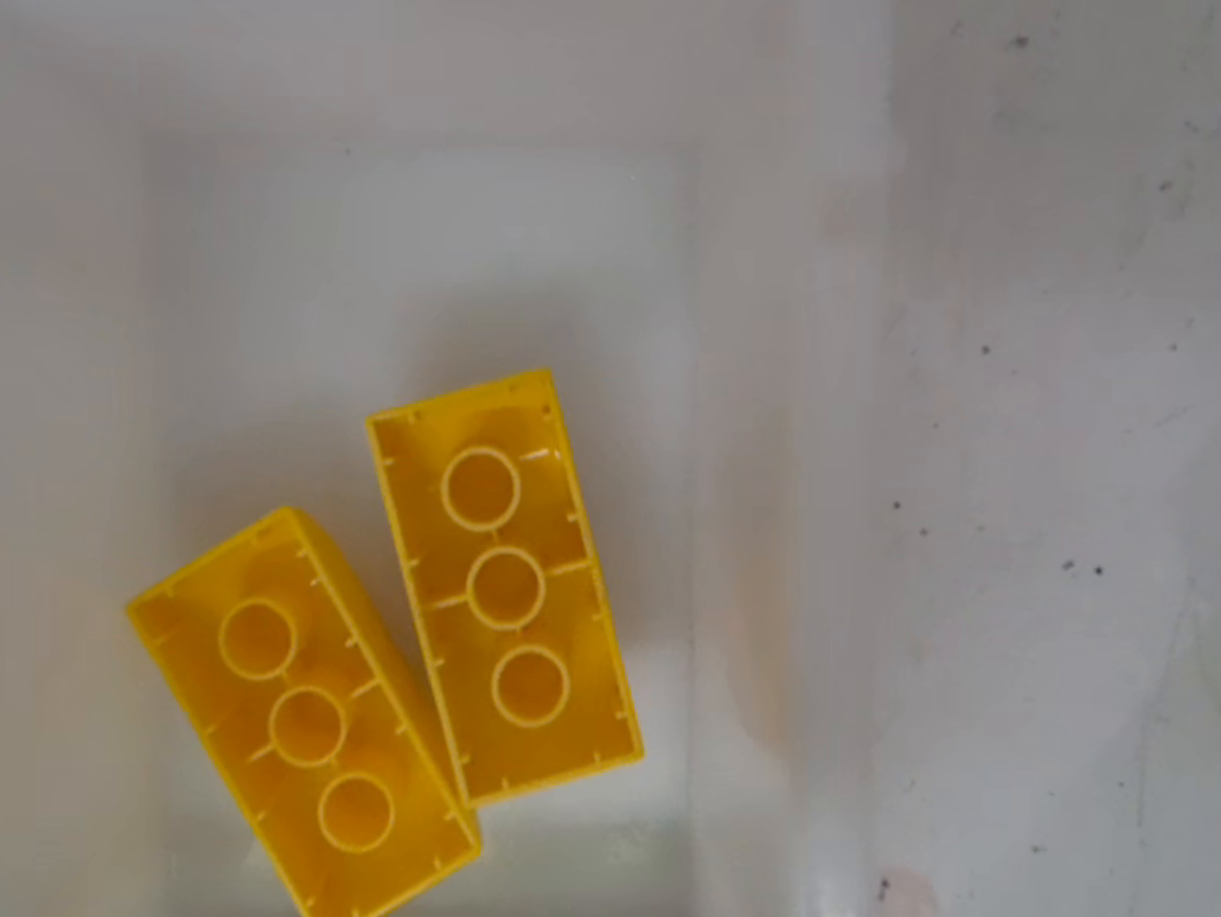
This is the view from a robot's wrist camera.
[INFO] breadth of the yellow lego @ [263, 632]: 3.6cm
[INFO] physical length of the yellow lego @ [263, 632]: 6.3cm
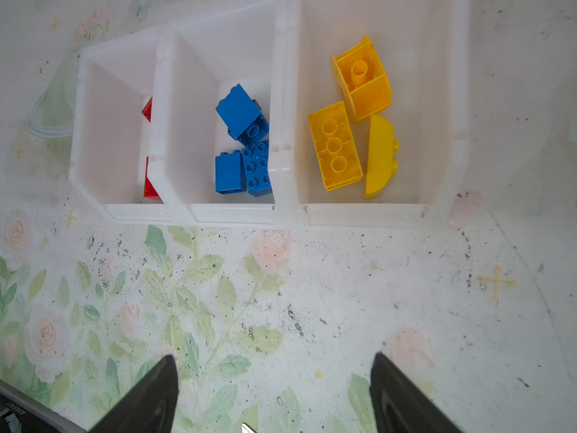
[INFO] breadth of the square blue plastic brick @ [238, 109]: 3.4cm
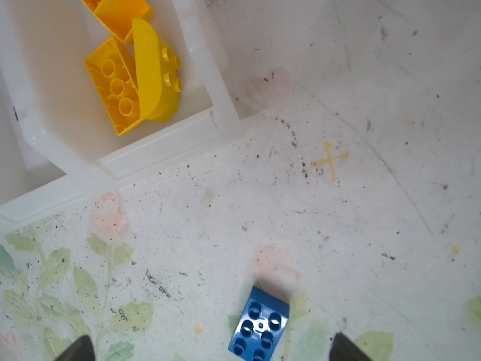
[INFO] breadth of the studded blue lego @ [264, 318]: 3.2cm
